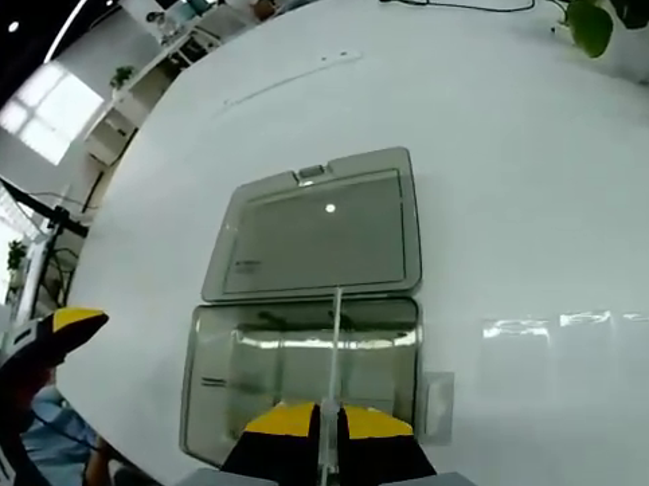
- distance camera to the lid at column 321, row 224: 21.5 cm
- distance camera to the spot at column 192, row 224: 33.1 cm
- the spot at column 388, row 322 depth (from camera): 18.1 cm
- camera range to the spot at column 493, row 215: 18.4 cm
